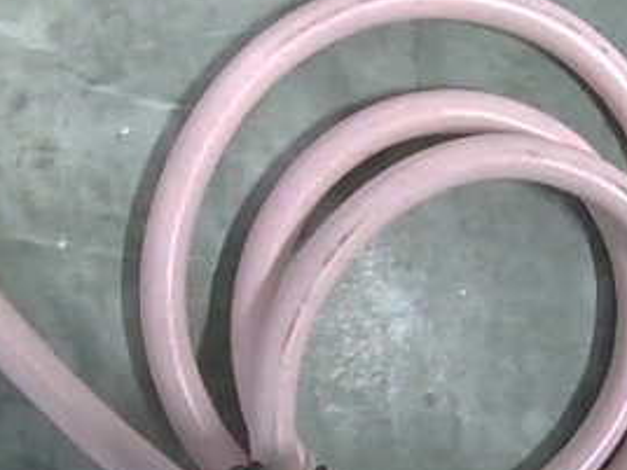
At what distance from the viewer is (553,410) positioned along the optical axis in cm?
18.2

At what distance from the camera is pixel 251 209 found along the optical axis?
16.4 centimetres

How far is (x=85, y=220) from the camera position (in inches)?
6.14

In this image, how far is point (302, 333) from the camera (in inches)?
6.10

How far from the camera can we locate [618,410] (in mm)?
178

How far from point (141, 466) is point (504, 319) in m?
0.069

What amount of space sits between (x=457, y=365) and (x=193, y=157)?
0.195 feet

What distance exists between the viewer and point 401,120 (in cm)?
16.3

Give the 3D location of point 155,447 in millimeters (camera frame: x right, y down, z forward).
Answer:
(-25, 34, 160)

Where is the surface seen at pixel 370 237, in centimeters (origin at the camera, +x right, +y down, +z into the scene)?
(0.9, 0.1, 15.9)

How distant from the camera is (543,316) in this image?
0.180m

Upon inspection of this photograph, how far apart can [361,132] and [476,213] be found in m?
0.027

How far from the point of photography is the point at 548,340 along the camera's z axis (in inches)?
7.13

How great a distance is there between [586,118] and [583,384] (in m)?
0.048

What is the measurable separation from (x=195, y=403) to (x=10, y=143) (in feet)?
0.155

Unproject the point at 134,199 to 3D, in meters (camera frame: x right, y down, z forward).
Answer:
(-0.027, -0.005, 0.158)

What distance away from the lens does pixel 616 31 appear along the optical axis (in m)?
0.181

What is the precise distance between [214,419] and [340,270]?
0.100 feet
